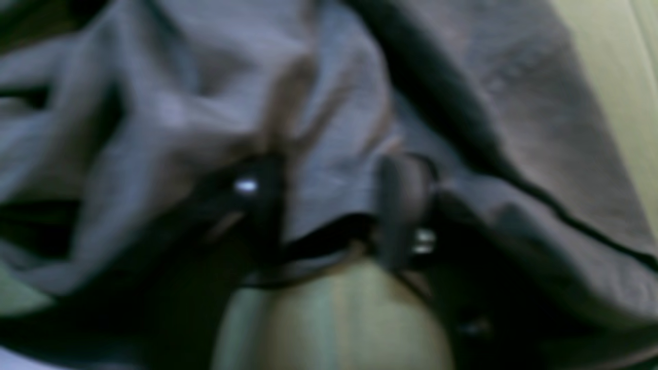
### distance from camera to pixel (619, 56)?
Approximately 14.3 centimeters

### what is distance of pixel (596, 22) to the camera
Approximately 14.4 centimeters

### Depth to pixel (623, 72), please.
Approximately 14.2 centimeters

### For this image, determine the depth of pixel (643, 92).
Approximately 14.2 centimeters

### Can you tell how far pixel (570, 19) is from the camera?
Approximately 14.2 centimeters

### What depth would a depth sensor at the camera report for pixel (625, 25)?
Approximately 14.7 centimeters

### What's the camera's distance to pixel (598, 30)?
Approximately 14.3 centimeters

